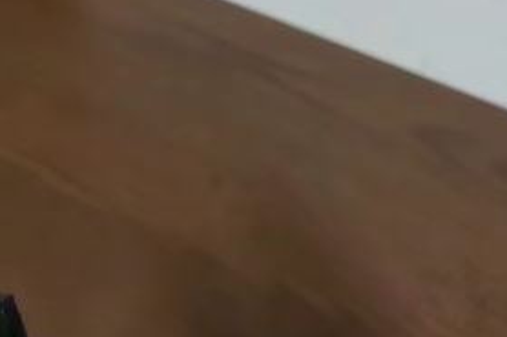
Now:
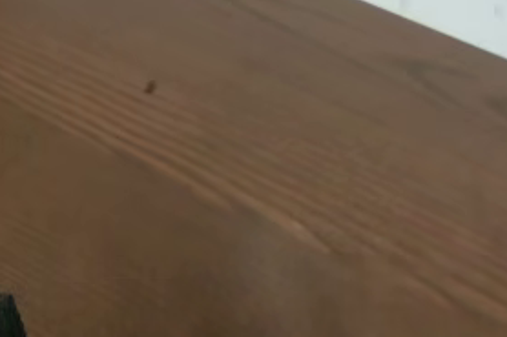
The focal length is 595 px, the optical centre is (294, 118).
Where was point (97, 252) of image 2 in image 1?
[180, 331]
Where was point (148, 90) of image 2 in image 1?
[212, 185]
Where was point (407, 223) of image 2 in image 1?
[408, 294]
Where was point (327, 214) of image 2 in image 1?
[345, 290]
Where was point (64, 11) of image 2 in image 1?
[147, 114]
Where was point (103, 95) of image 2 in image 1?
[179, 194]
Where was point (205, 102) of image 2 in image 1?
[255, 193]
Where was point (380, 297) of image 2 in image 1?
out of view
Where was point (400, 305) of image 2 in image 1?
out of view
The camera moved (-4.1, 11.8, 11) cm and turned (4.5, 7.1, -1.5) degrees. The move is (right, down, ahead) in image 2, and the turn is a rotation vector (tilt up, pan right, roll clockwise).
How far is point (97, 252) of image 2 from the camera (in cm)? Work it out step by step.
Same point in image 1: (180, 331)
Lens distortion: small
With the camera's turn undone = (180, 331) rotated by (-4.5, -7.1, 1.5) degrees = (89, 389)
Parallax in y = 389 - 252 = 137 px
Pixels from centre = 389 - 118 = 271 px
Depth = (focal length * move down - pixels from centre * move ahead) / parallax = (595 * 11.8 - 271 * 11) / 137 = (7021 - 2981) / 137 = 4040 / 137 = 29.5 cm
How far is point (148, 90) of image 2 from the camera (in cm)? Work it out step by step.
Same point in image 1: (212, 185)
Lens distortion: small
With the camera's turn undone = (212, 185) rotated by (-4.5, -7.1, 1.5) degrees = (131, 232)
Parallax in y = 232 - 90 = 142 px
Pixels from centre = 232 - 118 = 114 px
Depth = (focal length * move down - pixels from centre * move ahead) / parallax = (595 * 11.8 - 114 * 11) / 142 = (7021 - 1254) / 142 = 5767 / 142 = 40.6 cm
